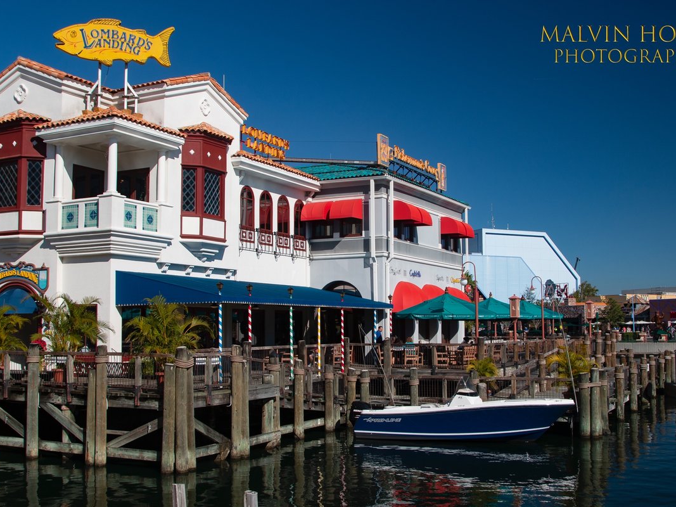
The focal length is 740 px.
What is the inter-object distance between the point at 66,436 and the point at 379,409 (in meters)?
9.19

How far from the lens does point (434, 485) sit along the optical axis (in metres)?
17.4

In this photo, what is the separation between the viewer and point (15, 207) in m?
25.7

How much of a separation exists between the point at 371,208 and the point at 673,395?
17125 millimetres

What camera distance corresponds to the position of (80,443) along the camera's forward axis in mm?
20166

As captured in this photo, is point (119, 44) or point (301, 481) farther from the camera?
point (119, 44)

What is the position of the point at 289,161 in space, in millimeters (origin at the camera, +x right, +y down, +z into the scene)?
(-2469, -4731, 38016)

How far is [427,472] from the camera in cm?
1870

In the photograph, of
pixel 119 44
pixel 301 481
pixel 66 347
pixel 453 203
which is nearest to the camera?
pixel 301 481

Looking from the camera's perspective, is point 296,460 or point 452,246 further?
point 452,246

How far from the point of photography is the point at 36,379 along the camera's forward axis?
19.7 metres

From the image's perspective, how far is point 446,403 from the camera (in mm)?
22276

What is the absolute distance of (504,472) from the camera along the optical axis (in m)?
18.6

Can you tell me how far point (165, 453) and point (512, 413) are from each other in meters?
9.66

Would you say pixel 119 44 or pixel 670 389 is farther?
pixel 670 389

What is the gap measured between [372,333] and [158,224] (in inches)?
435

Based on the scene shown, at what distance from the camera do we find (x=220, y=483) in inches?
676

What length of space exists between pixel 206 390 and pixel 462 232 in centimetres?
2334

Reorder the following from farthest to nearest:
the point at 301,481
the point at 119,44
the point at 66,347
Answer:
the point at 119,44, the point at 66,347, the point at 301,481

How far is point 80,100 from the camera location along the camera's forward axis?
27.1 metres

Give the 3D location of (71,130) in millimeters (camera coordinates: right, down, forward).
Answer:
(-8799, -4055, 24620)

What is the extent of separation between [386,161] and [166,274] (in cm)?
1304

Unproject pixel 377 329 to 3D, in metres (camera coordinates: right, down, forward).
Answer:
(1.74, 3.34, 32.63)
